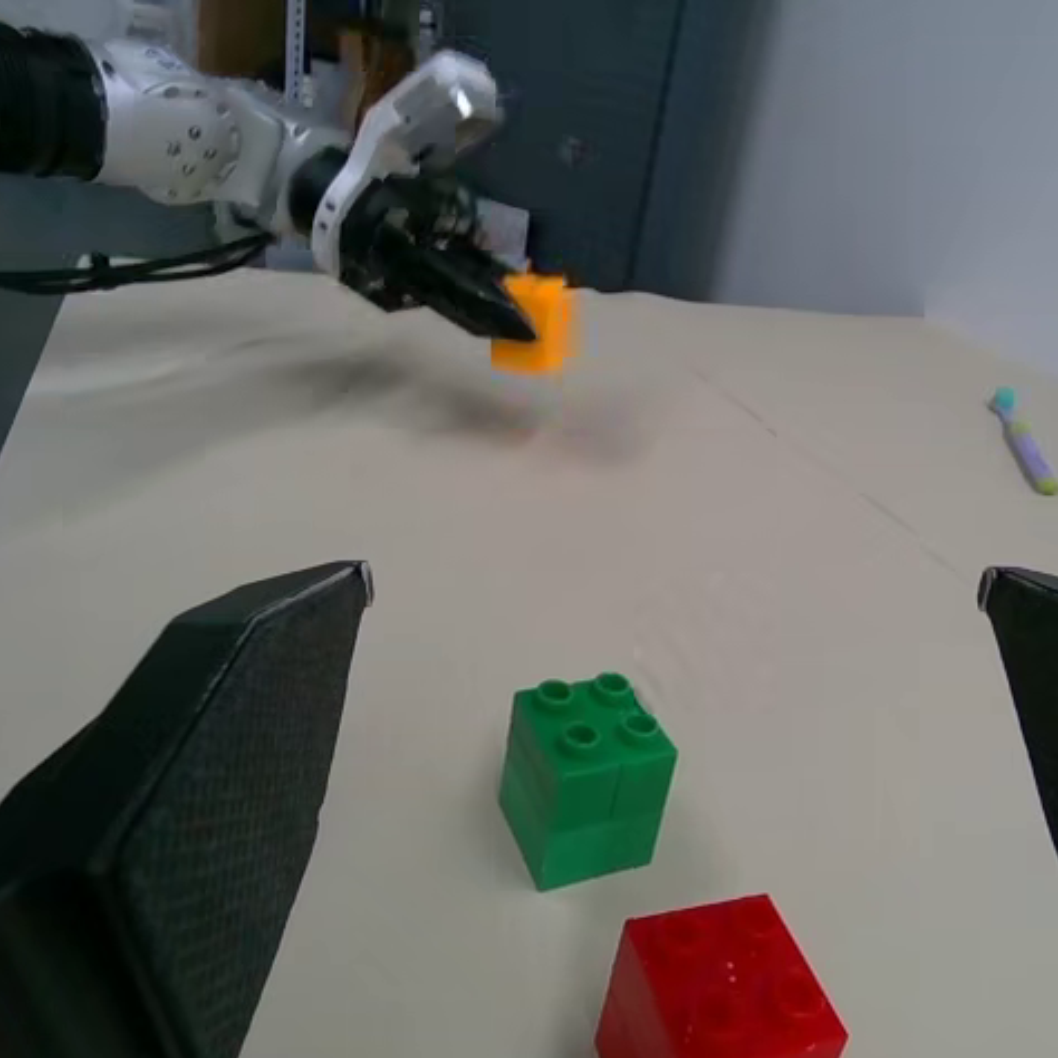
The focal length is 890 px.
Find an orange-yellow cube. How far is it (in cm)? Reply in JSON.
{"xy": [541, 295], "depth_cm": 40.2}
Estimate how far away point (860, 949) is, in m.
0.205
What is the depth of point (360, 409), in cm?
44.4
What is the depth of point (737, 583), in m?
0.356
